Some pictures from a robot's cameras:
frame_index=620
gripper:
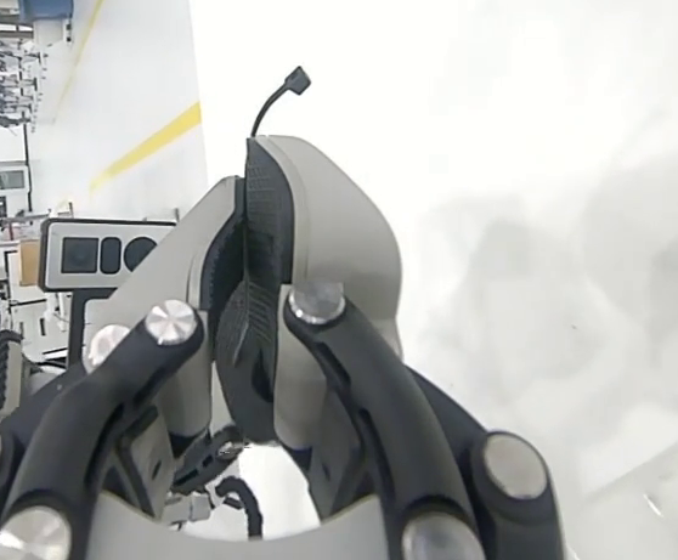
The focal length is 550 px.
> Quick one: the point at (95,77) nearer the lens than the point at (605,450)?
no
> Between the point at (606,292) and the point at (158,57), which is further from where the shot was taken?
the point at (158,57)
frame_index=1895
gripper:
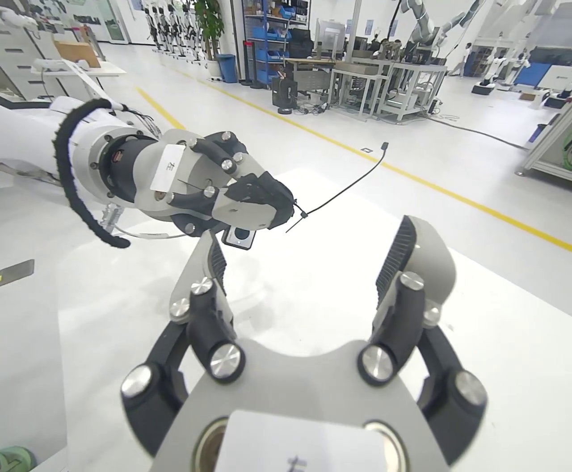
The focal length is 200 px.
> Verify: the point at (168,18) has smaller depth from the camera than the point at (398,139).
no
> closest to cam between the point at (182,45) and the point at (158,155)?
the point at (158,155)
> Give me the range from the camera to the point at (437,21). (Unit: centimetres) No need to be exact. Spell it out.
three hundred nineteen centimetres
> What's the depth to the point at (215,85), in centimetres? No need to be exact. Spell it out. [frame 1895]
four hundred thirty-three centimetres
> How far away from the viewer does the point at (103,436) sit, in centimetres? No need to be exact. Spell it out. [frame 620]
seven centimetres
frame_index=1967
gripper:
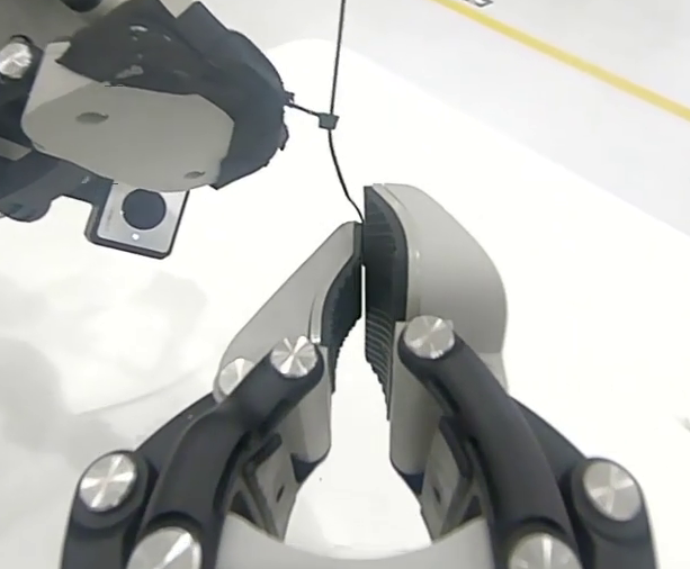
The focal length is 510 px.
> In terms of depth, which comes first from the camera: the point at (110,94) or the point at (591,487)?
the point at (591,487)
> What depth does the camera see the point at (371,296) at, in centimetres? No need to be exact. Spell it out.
twelve centimetres
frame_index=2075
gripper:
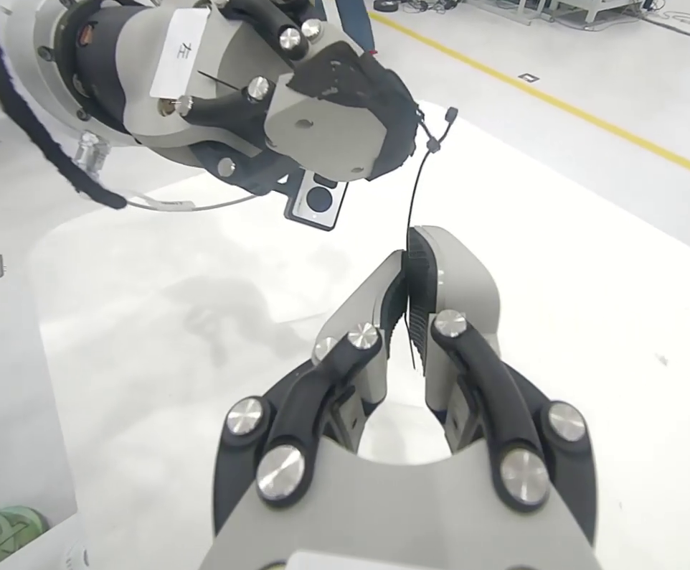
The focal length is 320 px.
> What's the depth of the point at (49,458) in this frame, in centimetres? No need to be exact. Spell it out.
ninety-two centimetres
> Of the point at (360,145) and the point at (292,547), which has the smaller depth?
the point at (292,547)
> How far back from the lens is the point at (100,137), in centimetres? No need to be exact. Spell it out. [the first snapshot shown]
three hundred ninety-three centimetres
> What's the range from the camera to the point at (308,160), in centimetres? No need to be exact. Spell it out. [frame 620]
eleven centimetres
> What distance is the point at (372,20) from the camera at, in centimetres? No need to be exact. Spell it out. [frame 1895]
three hundred seventy-five centimetres
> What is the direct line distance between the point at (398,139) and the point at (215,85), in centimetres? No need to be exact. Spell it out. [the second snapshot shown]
four hundred two centimetres
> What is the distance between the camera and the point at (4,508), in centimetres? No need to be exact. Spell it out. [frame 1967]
twenty-seven centimetres
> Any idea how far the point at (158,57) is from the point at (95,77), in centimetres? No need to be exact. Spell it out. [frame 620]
one hundred sixty-four centimetres
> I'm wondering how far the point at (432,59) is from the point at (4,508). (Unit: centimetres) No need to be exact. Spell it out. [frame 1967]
two hundred three centimetres
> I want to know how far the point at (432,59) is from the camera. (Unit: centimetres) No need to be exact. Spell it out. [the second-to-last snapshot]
one hundred ninety-three centimetres
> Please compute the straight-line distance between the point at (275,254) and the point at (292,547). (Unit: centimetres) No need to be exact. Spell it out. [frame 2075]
thirty-three centimetres
